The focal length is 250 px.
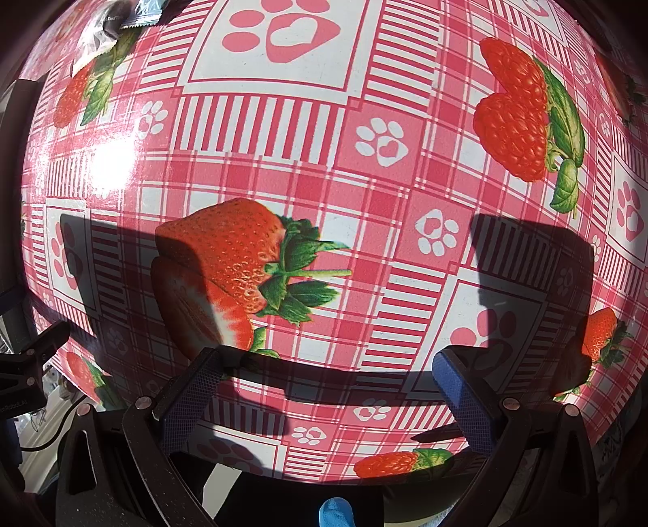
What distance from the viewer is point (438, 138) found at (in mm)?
105

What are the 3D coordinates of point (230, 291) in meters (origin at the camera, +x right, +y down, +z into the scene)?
(-0.054, 0.008, 0.133)

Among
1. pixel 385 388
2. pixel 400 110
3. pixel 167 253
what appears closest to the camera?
pixel 400 110

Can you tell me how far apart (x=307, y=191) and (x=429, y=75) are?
0.313ft

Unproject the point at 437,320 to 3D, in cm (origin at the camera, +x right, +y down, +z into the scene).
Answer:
(6.7, 2.6, 13.8)

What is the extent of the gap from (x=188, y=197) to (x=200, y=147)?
0.091ft

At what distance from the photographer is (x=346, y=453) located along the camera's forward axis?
178 mm

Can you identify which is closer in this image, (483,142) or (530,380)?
(483,142)

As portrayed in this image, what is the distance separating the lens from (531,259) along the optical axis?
0.411ft

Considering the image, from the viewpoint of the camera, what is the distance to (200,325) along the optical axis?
0.141 meters

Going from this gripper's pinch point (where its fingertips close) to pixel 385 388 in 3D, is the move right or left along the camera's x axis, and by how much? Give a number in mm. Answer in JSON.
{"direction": "right", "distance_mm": 39}

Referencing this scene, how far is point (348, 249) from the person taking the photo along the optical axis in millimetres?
125

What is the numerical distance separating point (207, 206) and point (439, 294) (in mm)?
137

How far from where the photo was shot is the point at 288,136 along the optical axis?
4.19 inches

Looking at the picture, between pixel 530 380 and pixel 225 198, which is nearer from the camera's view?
pixel 225 198

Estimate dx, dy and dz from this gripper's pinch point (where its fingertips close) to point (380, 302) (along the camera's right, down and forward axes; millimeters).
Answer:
(29, -23, 5)

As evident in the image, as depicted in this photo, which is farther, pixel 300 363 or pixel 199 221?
pixel 300 363

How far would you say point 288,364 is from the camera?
148 millimetres

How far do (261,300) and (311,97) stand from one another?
4.32 inches

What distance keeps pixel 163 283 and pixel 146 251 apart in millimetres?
23

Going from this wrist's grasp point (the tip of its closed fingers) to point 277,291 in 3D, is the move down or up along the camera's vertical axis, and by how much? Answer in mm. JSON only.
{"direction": "up", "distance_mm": 28}

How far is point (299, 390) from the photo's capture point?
15.5cm

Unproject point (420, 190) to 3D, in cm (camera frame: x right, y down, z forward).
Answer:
(4.7, -4.3, 11.5)

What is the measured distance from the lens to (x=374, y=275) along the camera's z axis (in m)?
0.130

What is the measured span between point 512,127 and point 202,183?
0.600 feet

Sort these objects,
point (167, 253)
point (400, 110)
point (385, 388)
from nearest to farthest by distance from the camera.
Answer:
point (400, 110), point (167, 253), point (385, 388)

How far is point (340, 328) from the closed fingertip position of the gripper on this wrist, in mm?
14
